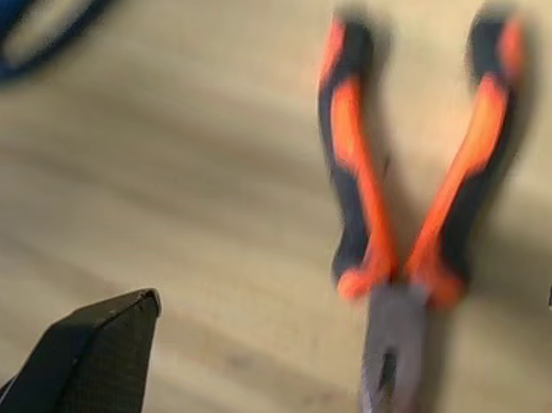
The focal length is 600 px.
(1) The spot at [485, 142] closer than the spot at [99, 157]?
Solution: Yes
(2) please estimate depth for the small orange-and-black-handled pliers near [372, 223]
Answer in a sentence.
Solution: The distance from the camera to the small orange-and-black-handled pliers near [372, 223] is 7 inches.
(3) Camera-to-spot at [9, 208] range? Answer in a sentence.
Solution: Along the camera's viewing axis, the spot at [9, 208] is 9 inches out.
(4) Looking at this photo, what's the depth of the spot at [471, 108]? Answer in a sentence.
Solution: The spot at [471, 108] is at a depth of 8 inches.
